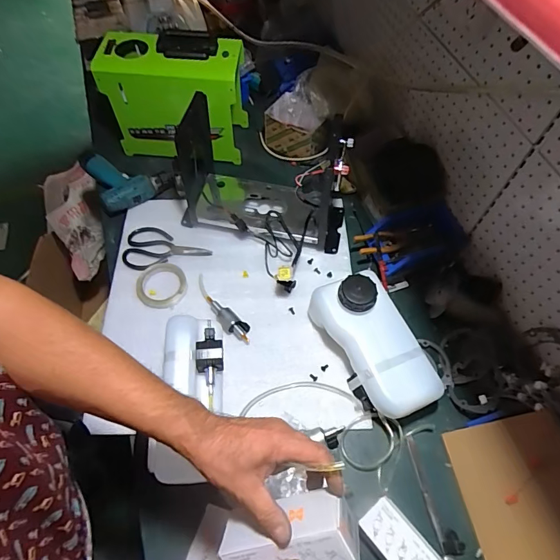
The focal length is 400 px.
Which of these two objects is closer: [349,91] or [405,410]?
[405,410]

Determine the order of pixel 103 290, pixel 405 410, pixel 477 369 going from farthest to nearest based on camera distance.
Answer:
pixel 103 290 > pixel 477 369 > pixel 405 410

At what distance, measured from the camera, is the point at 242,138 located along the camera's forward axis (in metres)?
1.10

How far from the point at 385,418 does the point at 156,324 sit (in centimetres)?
46.7

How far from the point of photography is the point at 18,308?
35.9 centimetres

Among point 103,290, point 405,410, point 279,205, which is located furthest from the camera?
point 103,290

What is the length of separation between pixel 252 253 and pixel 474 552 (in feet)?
2.16

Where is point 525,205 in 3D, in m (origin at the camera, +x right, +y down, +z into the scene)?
(0.420, -0.127, 0.690)

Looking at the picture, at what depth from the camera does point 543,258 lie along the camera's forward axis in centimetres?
68.2

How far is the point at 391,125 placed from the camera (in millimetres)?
973

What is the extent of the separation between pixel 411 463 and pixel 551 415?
23.1 centimetres

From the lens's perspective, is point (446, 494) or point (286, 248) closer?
point (446, 494)

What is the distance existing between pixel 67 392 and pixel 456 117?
0.81 m

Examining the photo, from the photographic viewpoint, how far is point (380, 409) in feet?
2.19

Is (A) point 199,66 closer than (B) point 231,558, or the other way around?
(B) point 231,558

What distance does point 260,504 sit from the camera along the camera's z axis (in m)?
0.39

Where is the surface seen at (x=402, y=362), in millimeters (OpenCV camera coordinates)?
(206, 138, 677)

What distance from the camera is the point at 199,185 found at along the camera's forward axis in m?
0.95

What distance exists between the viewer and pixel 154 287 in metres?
0.83

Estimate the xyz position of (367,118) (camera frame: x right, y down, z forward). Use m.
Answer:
(0.214, -0.394, 0.986)

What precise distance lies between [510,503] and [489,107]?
653mm

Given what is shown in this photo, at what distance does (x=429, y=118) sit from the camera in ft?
2.90

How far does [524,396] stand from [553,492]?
0.470 ft
